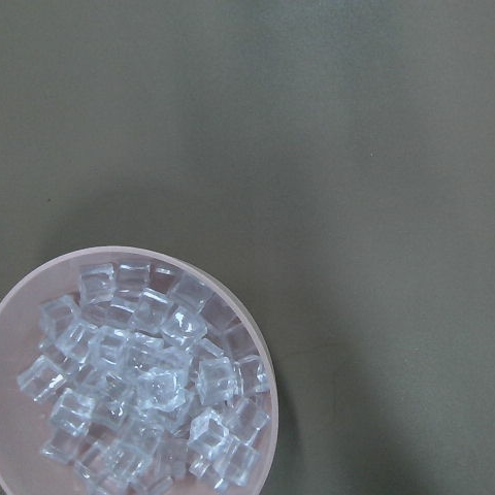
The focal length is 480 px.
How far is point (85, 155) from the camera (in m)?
0.388
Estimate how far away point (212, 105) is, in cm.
37.1
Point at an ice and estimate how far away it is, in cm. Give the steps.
Pixel: (41, 378)
Endpoints: (26, 393), (55, 367)
Span in the image = sqrt((55 - 26)**2 + (393 - 367)**2) = 39 px
True span ~ 2.6 cm
Distance from the camera = focal length * true span / span in the image = 480 * 2.6 / 39 = 32.0 cm
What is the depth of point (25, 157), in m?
0.395
